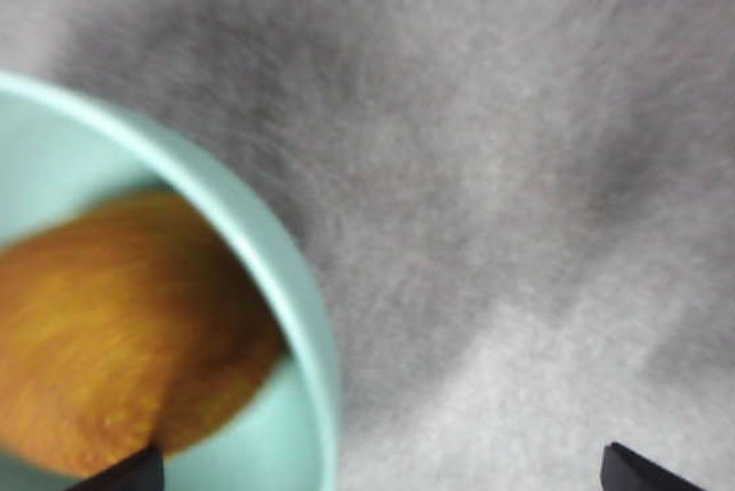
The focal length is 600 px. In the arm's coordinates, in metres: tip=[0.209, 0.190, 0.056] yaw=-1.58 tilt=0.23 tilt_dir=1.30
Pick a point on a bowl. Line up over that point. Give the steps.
Bowl: pixel (39, 153)
Going straight down, the gripper lands at: (412, 397)
Error right in the image ≈ -0.070 m
Error up in the image ≈ 0.059 m
Image right, in the arm's axes = (cos(yaw), sin(yaw)) = (cos(-1.58), sin(-1.58)) = (-0.009, -1.000)
Image up, in the arm's axes = (-sin(yaw), cos(yaw)) = (1.000, -0.009)
Move = error right × image right + error up × image up = -0.070 × (-0.009, -1.000) + 0.059 × (1.000, -0.009) = (0.060, 0.069) m
Goal = tip + move = (0.209, 0.190) + (0.060, 0.069) = (0.269, 0.259) m
Distance to move = √(0.060² + 0.069²) = 0.091 m
Already lined up (within 0.02 m)? 0.091 ≥ 0.02, so no
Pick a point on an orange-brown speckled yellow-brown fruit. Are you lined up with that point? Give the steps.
Orange-brown speckled yellow-brown fruit: pixel (116, 333)
Going straight down, the gripper lands at: (412, 397)
Error right in the image ≈ -0.047 m
Error up in the image ≈ 0.029 m
Image right, in the arm's axes = (cos(yaw), sin(yaw)) = (cos(-1.58), sin(-1.58)) = (-0.009, -1.000)
Image up, in the arm's axes = (-sin(yaw), cos(yaw)) = (1.000, -0.009)
Move = error right × image right + error up × image up = -0.047 × (-0.009, -1.000) + 0.029 × (1.000, -0.009) = (0.029, 0.047) m
Goal = tip + move = (0.209, 0.190) + (0.029, 0.047) = (0.238, 0.237) m
Distance to move = √(0.029² + 0.047²) = 0.055 m
Lined up (within 0.02 m)? 0.055 ≥ 0.02, so no
